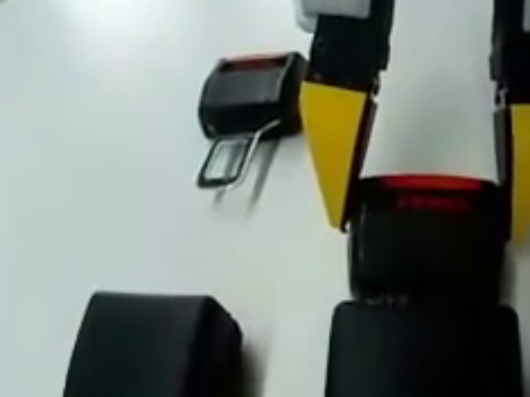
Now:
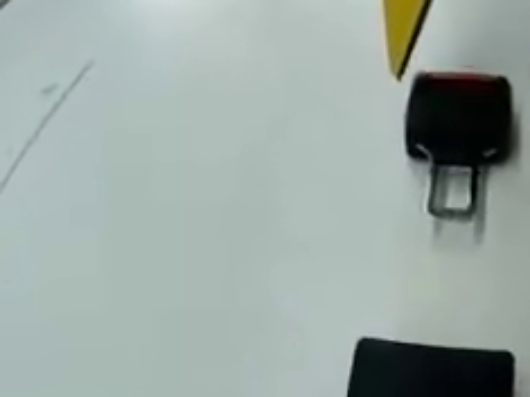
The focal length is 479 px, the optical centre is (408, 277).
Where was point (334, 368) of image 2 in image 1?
hidden
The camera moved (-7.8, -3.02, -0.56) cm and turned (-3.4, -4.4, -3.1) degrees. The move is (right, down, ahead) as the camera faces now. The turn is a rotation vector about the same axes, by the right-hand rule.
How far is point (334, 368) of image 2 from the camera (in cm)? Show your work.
Same point in image 1: hidden, so can't triangulate
Estimated depth ~ 17.4 cm
